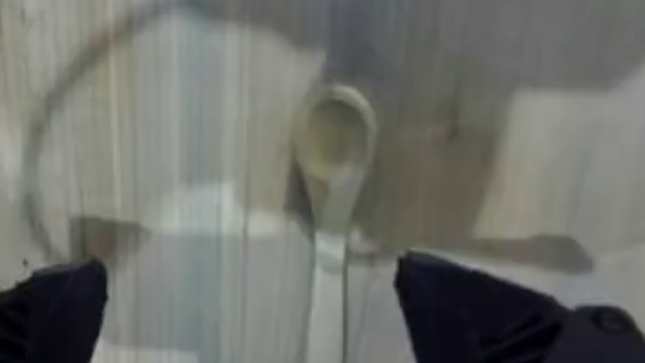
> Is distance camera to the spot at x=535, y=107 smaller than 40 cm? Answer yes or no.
yes
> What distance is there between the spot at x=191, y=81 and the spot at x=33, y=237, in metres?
0.088 m
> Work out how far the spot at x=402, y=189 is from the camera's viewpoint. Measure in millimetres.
217 mm
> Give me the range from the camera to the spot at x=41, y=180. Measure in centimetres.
23.3 cm
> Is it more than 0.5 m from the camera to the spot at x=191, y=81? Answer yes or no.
no
